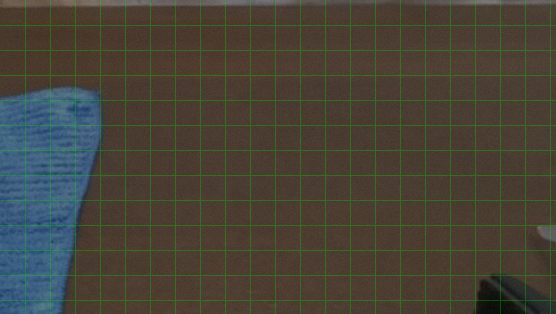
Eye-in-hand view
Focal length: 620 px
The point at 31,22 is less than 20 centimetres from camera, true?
no
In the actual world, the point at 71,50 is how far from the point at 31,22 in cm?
That's roughly 7.3 centimetres.
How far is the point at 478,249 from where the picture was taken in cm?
The depth is 36.1 centimetres.
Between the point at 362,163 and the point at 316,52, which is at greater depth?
The point at 316,52 is further.
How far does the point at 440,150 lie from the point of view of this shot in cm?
I'd say 43.2 centimetres.
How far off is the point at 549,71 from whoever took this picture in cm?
Around 53.3 centimetres.
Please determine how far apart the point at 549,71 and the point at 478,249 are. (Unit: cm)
They're about 23.8 centimetres apart.
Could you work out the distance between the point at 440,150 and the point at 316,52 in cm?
Just about 15.1 centimetres.
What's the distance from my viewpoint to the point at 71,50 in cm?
Roughly 49.9 centimetres.
